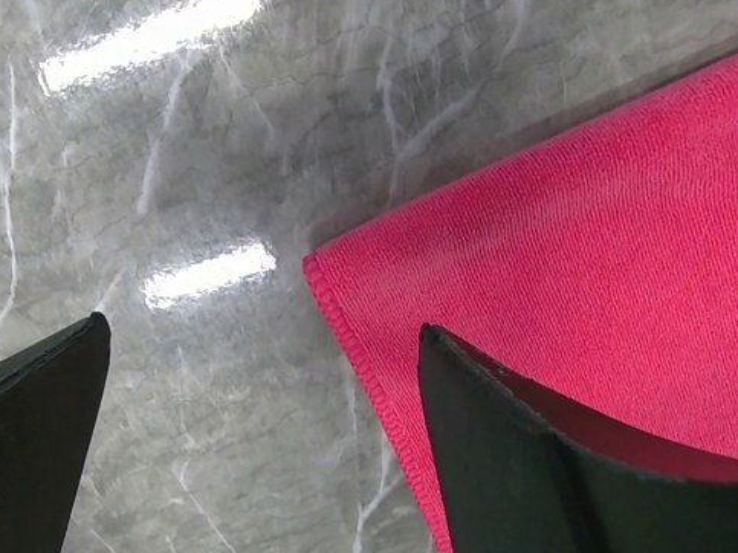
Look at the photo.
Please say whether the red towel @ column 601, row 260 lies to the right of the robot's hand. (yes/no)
yes

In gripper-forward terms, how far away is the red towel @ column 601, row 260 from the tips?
0.041 m

